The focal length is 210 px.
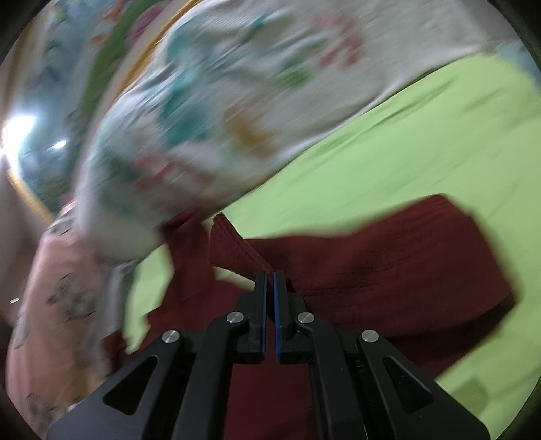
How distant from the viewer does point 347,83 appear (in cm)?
28.0

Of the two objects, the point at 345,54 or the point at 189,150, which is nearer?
the point at 345,54

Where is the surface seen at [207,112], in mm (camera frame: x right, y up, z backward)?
(-116, 206, -337)

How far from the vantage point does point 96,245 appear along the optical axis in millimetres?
578

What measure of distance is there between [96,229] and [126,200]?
245mm

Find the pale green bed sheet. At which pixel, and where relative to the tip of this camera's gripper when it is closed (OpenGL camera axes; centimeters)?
(406, 142), offset (19.0, 15.0, -10.3)

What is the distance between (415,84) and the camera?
244mm

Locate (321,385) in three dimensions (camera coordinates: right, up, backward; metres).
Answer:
(0.015, -0.047, -0.046)

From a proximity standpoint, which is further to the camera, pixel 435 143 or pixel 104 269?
pixel 104 269

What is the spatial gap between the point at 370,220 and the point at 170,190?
1.292 ft

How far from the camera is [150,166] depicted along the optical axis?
14.86 inches

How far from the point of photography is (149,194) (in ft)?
1.392

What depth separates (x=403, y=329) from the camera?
0.411 ft

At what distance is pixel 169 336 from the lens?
64 millimetres

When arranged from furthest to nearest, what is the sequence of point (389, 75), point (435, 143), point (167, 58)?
point (167, 58)
point (389, 75)
point (435, 143)

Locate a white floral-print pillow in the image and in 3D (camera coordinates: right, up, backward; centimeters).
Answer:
(220, 118), at (-9.2, 19.3, -34.3)

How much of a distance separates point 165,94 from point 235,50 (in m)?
0.165

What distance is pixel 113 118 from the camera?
0.342m

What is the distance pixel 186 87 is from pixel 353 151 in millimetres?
327

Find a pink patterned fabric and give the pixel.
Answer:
(57, 305)
